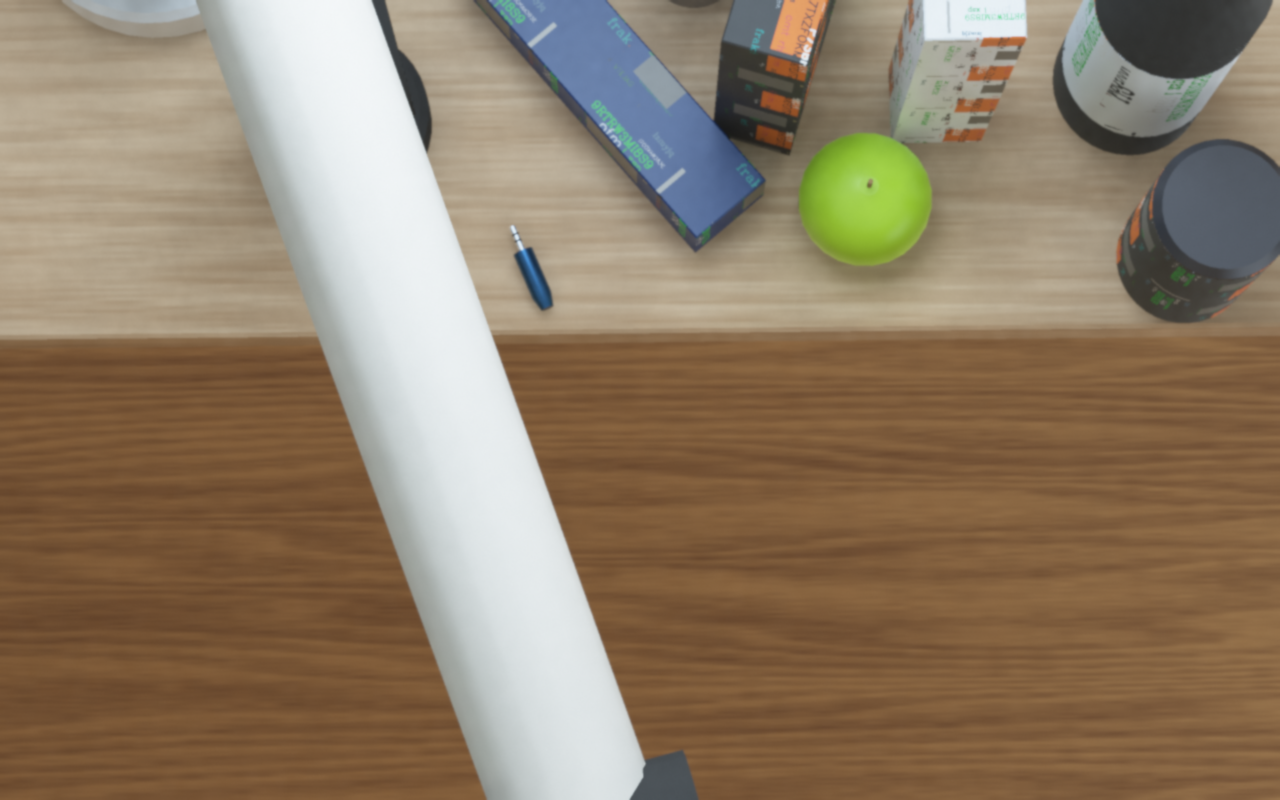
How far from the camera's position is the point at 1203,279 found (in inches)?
58.49

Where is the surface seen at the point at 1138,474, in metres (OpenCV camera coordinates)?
(0.384, 0.057, 2.486)

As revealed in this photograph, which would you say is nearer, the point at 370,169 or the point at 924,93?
the point at 370,169

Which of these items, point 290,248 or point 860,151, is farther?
point 860,151

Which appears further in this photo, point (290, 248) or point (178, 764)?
point (178, 764)

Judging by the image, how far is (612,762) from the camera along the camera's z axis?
0.99m

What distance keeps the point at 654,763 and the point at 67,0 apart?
2.389 ft

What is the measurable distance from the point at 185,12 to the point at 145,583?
0.96 m

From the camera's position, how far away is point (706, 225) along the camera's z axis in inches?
61.67

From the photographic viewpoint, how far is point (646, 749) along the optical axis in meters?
2.45

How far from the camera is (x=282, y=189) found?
971 mm

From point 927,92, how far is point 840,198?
0.235 feet

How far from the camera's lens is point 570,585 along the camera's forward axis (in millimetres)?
991

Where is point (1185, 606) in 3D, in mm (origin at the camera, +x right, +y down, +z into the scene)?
(418, 158, 2470)

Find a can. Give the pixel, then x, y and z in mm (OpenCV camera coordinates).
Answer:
(1202, 231), at (258, -77, 1478)

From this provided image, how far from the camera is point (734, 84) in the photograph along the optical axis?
1.50 m

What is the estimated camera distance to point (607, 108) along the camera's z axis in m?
1.57

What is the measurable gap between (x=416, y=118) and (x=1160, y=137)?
36.4 centimetres
